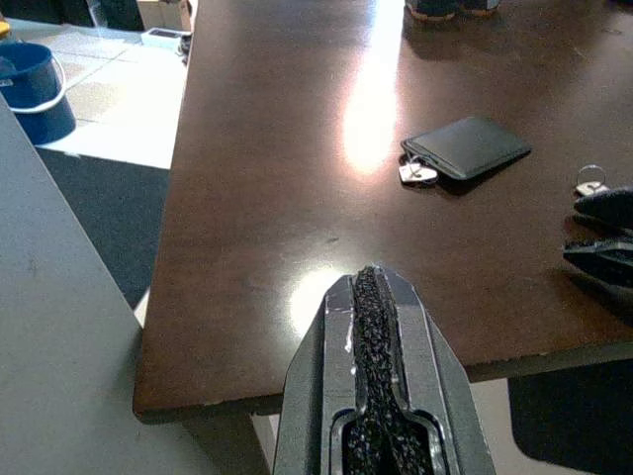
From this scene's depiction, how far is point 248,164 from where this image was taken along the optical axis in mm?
339

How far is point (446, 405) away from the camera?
2.61 inches

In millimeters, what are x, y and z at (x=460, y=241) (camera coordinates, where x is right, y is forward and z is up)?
(98, 280, -4)

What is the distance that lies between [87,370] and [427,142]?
29.5 centimetres

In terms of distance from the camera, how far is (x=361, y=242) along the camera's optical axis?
281mm

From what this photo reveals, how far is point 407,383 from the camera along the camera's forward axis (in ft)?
0.23

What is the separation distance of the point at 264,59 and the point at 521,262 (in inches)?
14.63

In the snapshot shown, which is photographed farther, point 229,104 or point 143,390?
point 229,104

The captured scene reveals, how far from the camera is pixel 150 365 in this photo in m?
0.21

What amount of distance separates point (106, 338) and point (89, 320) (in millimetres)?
19

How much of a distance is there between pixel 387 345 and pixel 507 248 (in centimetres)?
23.1

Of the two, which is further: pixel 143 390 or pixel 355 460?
pixel 143 390

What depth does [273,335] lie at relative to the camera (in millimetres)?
229

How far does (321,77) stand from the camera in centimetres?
45.1

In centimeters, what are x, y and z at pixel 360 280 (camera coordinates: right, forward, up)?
(1.0, 9.9, -1.1)

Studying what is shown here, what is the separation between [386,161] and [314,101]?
120 millimetres

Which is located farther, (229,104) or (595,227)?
(229,104)

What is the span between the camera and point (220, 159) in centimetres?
34.2

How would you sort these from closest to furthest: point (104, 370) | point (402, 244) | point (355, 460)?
point (355, 460)
point (104, 370)
point (402, 244)

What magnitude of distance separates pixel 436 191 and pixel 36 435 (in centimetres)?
28.5

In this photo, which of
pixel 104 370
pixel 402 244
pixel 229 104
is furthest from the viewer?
pixel 229 104

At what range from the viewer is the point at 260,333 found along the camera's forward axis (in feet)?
0.76

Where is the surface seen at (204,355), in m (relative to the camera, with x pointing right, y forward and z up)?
(-0.064, 0.220, -0.066)
